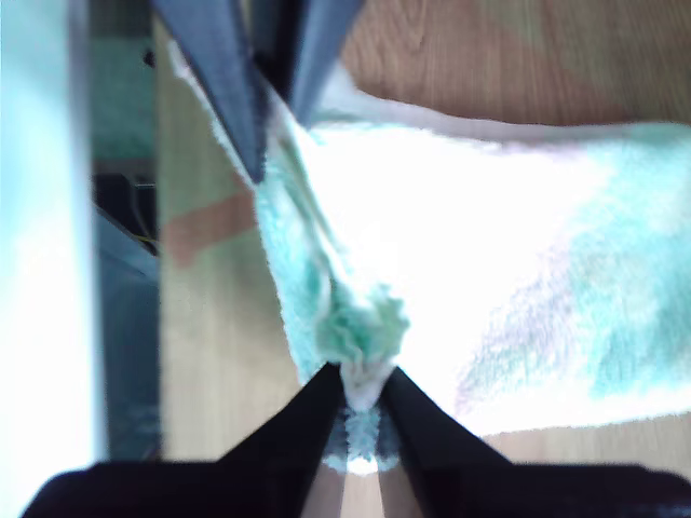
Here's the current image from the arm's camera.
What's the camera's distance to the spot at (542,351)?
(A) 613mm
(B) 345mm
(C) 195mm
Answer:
C
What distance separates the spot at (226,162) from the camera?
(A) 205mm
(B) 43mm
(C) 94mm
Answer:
A
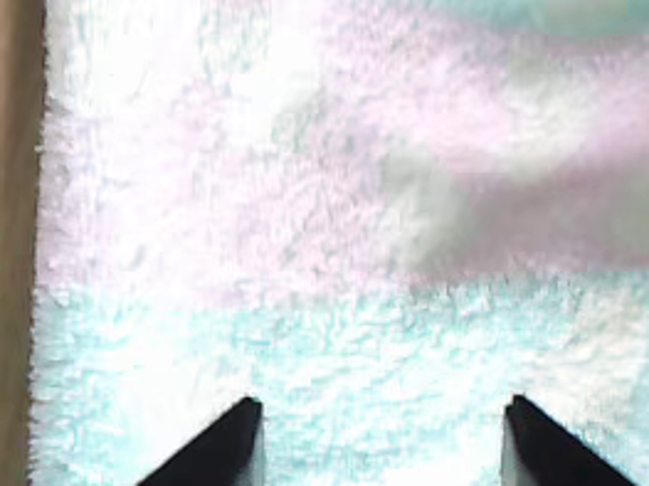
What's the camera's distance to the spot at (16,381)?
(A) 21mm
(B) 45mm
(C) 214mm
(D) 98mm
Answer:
C
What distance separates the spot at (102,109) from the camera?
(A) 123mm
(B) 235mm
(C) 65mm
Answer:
B
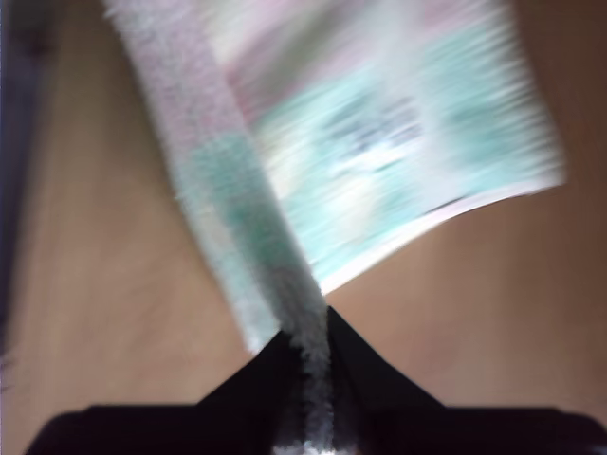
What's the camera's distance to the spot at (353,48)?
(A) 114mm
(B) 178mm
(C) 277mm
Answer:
B
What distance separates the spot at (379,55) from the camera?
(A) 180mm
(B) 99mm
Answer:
A
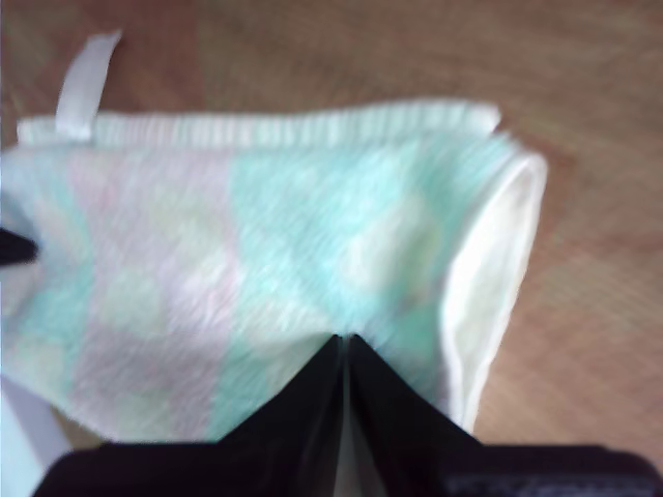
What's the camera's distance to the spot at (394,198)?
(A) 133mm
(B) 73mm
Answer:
A
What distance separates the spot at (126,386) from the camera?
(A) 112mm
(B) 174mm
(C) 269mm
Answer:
B
